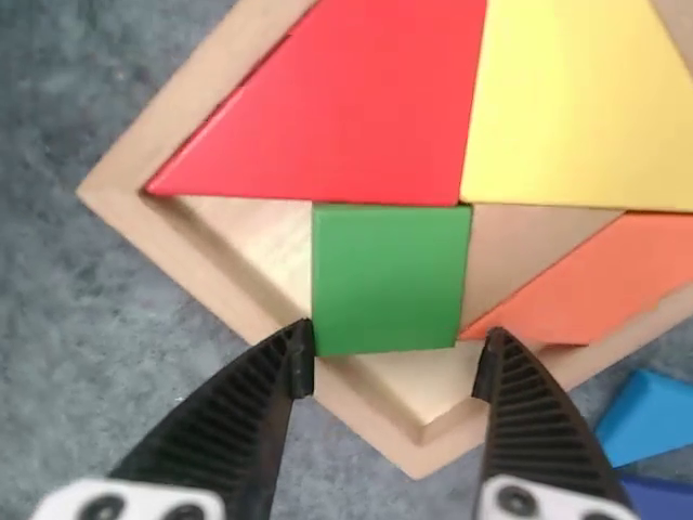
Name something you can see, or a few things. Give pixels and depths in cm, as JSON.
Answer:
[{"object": "yellow triangle", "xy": [585, 107], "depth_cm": 10.4}, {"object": "square wooden tray", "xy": [164, 233], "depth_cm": 11.6}, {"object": "red triangle", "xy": [357, 107], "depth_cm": 10.3}, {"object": "green square", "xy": [391, 277], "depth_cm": 11.8}]

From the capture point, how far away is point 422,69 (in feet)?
0.328

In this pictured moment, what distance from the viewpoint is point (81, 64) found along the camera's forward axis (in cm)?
10.8

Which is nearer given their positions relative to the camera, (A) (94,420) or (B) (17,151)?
(B) (17,151)

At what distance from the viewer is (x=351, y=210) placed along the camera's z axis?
0.110 meters

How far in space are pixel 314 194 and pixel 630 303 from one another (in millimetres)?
83

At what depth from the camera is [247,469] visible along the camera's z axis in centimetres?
8.2

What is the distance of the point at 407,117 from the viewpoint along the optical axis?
0.104 m

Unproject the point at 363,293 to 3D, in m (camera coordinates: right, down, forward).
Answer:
(0.002, 0.008, 0.119)

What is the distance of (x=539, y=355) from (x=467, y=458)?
0.043 meters

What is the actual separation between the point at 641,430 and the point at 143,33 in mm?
166

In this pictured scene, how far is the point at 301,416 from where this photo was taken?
0.147 m

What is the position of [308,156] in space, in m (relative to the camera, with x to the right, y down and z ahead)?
(-0.011, -0.023, 0.107)

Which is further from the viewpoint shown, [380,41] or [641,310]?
[641,310]

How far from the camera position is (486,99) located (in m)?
0.103

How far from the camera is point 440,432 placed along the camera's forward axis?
0.141 metres

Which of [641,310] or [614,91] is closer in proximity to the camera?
[614,91]

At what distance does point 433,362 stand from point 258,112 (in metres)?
0.081
